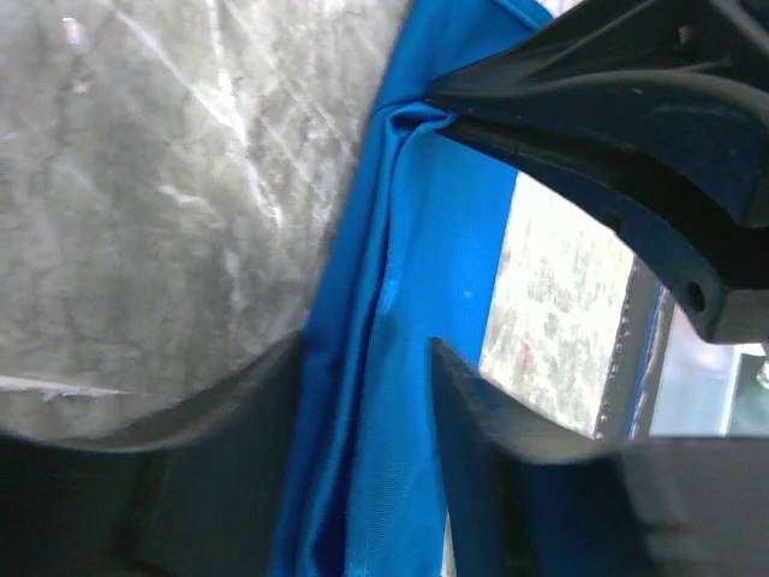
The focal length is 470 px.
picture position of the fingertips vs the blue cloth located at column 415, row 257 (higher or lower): lower
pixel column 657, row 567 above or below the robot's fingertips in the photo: below
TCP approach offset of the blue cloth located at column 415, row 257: 1.7 inches
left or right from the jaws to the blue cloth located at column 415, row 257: right
